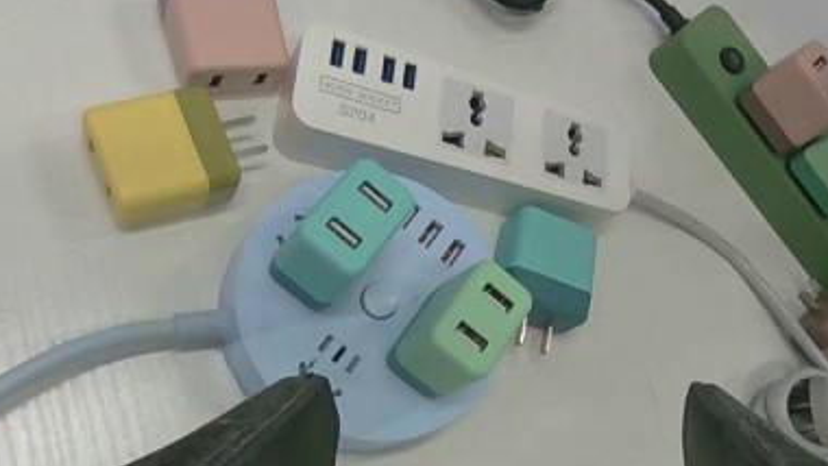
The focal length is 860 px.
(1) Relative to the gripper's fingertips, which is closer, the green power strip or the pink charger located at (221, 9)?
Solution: The pink charger
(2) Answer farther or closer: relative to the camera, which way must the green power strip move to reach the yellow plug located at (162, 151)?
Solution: Closer
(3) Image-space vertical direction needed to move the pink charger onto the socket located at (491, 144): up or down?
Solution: Down
